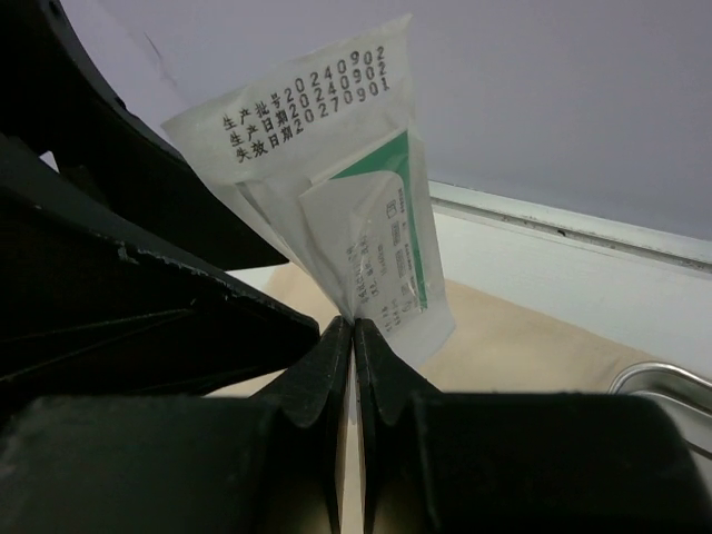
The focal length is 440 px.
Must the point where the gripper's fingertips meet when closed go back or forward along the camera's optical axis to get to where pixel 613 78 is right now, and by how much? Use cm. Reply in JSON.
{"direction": "forward", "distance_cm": 12.3}

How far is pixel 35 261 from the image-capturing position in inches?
3.19

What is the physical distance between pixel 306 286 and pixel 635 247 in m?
0.315

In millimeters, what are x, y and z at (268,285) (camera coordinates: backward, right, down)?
(-506, -98, 23)

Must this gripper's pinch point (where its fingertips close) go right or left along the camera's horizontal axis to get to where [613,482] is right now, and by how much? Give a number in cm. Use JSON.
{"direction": "right", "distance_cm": 2.1}

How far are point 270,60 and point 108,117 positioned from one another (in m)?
0.374

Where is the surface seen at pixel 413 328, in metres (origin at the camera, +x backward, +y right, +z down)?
(-0.162, 0.022, 0.023)

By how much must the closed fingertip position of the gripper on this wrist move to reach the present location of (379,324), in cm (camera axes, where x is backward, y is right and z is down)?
(0.0, 1.2, 0.1)

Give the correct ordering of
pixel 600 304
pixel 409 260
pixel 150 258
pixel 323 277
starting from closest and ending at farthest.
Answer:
1. pixel 150 258
2. pixel 323 277
3. pixel 409 260
4. pixel 600 304

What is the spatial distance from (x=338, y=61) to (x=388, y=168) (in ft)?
0.114

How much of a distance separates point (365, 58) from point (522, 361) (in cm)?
32.0

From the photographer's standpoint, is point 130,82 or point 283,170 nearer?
point 283,170

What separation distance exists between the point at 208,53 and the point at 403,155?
500mm

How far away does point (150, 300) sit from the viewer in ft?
0.311

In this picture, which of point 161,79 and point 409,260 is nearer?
point 409,260

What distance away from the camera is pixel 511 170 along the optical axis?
1.366 feet

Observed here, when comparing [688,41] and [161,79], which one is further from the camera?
[161,79]

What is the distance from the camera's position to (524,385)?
0.347 metres

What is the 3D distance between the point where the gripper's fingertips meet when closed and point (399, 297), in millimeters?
20

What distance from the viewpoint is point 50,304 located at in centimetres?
8.6

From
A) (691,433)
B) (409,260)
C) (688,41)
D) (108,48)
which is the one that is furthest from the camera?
(108,48)

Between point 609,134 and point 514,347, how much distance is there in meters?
0.178

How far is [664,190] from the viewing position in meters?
0.334

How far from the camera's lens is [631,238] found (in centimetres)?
37.2

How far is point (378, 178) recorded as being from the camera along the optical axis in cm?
11.8

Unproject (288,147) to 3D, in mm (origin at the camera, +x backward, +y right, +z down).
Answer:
(-93, -14, -25)

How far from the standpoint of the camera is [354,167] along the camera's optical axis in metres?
0.110
